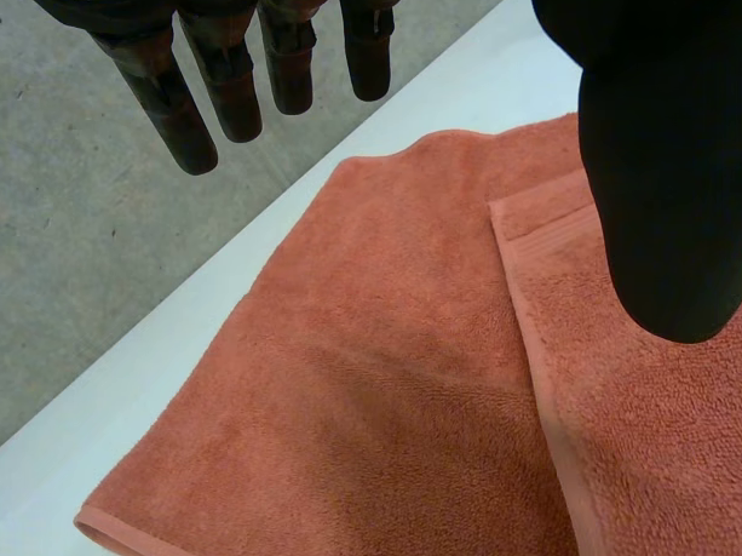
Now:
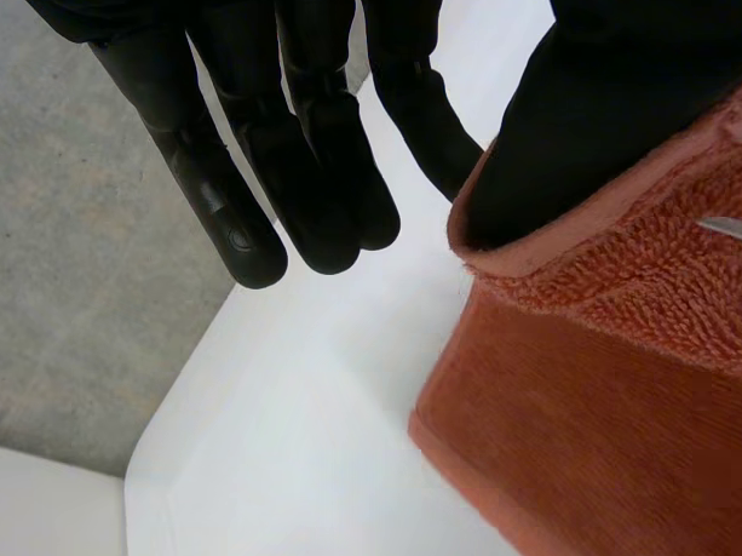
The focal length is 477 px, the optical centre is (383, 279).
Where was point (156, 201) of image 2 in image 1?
[55, 250]
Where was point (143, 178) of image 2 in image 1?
[48, 226]
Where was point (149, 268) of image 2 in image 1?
[27, 312]
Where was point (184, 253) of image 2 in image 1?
[69, 304]
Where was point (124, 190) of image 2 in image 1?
[23, 234]
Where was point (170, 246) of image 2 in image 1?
[56, 295]
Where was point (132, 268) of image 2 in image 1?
[8, 308]
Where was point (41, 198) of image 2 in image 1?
out of view
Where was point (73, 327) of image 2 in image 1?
out of view
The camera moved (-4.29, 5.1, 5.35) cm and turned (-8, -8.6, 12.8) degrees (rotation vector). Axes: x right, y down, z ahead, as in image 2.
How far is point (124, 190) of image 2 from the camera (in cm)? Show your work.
Match in image 1: (23, 234)
Lens distortion: small
With the camera's turn undone = (23, 234) rotated by (8, 8.6, -12.8) degrees = (113, 241)
Shift in y = 241 − 190 = 51 px
Pixels from centre = 241 − 279 = -38 px
Depth = (focal length × move down − pixels from centre × move ahead) / shift = (477 × 5.1 − (-38) × 5.35) / 51 = (2432.7 − (-203.3)) / 51 = 2636 / 51 = 51.7 cm
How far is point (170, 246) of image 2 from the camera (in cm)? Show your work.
Match in image 1: (56, 295)
Lens distortion: small
With the camera's turn undone = (56, 295) rotated by (8, 8.6, -12.8) degrees = (156, 289)
Shift in y = 289 − 246 = 43 px
Pixels from centre = 289 − 279 = 10 px
Depth = (focal length × move down − pixels from centre × move ahead) / shift = (477 × 5.1 − 10 × 5.35) / 43 = (2432.7 − 53.5) / 43 = 2379.2 / 43 = 55.3 cm
